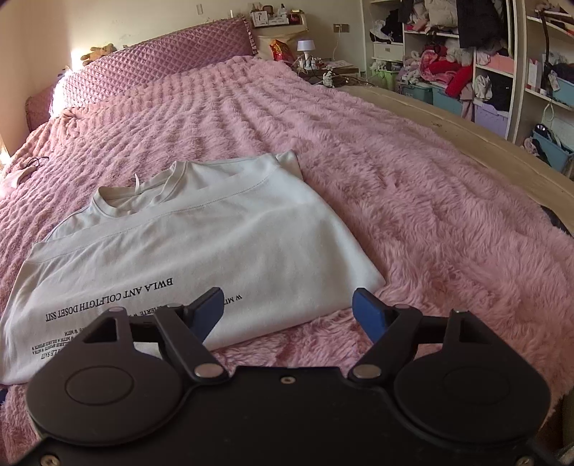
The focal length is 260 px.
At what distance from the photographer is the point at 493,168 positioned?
43.3 cm

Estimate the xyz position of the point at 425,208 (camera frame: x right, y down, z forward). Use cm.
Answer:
(13.9, -2.1, 24.8)

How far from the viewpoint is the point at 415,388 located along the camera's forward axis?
4.6 cm

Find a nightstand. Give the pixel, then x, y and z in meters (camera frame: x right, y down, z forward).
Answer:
(342, 71), at (0.298, -0.893, 1.297)

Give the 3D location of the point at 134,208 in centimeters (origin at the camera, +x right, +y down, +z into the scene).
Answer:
(-24.0, -3.2, 36.0)

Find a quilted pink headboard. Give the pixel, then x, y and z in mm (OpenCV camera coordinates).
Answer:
(158, 61), at (-922, -1176, 1424)

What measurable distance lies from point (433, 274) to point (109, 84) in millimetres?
2114

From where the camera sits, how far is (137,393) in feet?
0.14

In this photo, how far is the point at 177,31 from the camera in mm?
1404

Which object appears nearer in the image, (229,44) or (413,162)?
(413,162)

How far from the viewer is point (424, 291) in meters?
0.18

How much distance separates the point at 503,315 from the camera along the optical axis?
0.14 m

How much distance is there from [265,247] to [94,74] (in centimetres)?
208.2

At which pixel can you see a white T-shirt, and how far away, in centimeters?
(201, 247), 25.8 centimeters

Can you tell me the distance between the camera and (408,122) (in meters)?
0.57

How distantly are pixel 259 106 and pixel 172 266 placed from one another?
2.044 feet

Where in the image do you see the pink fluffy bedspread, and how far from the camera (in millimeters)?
(413, 201), 260 millimeters

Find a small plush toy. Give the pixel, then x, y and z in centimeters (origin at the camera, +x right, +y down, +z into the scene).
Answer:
(99,52), at (-147.4, -136.6, 129.9)

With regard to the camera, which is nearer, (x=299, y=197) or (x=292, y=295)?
(x=292, y=295)

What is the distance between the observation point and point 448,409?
38 mm

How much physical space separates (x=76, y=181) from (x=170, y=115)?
542mm

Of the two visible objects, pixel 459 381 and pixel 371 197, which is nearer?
pixel 459 381
